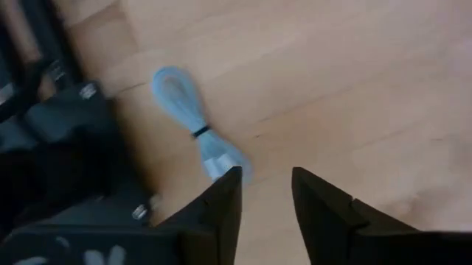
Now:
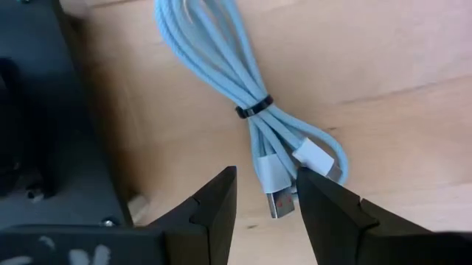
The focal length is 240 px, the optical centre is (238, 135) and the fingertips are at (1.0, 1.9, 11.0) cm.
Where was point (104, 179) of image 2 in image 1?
[135, 184]
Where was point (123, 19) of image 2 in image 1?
[135, 95]
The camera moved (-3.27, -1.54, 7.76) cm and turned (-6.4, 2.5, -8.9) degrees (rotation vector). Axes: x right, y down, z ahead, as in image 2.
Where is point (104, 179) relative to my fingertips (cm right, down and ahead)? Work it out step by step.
In image 1: (135, 184)
Lens distortion: small
Corrected for the turn = (135, 184) rotated by (6.4, -2.5, 8.9) degrees = (119, 140)
Parallax in y = 140 - 179 = -39 px
Pixels from centre = 140 - 135 = 5 px
Depth = (focal length * move down - pixels from centre * move ahead) / parallax = (240 * (-1.54) - 5 * 7.76) / (-39) = (-369.6 - 38.8) / (-39) = -408.4 / (-39) = 10.5 cm
Right of the camera = (x - centre x) * depth / focal length = (104 - 238) * 10.5 / 240 = -5.9 cm
Down from the camera = (y - centre y) * depth / focal length = (179 - 135) * 10.5 / 240 = 1.9 cm
From the fingertips = (right, down, depth) - fingertips = (-5.9, 1.9, 10.5) - (1.0, 1.9, 11.0) = (-6.9, 0.0, -0.5) cm
Between the fingers? no
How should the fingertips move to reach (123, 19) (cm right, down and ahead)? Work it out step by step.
In image 1: (135, 95)
Lens distortion: small
Corrected for the turn = (135, 95) rotated by (6.4, -2.5, 8.9) degrees = (129, 49)
Parallax in y = 49 - 19 = 30 px
Pixels from centre = 49 - 135 = -86 px
Depth = (focal length * move down - pixels from centre * move ahead) / parallax = (240 * (-1.54) - (-86) * 7.76) / 30 = (-369.6 - (-667.36)) / 30 = 297.76 / 30 = 9.9 cm
Right of the camera = (x - centre x) * depth / focal length = (123 - 238) * 9.9 / 240 = -4.7 cm
Down from the camera = (y - centre y) * depth / focal length = (19 - 135) * 9.9 / 240 = -4.8 cm
From the fingertips = (right, down, depth) - fingertips = (-4.7, -4.8, 9.9) - (1.0, 1.9, 11.0) = (-5.7, -6.7, -1.1) cm
Between the fingers? no
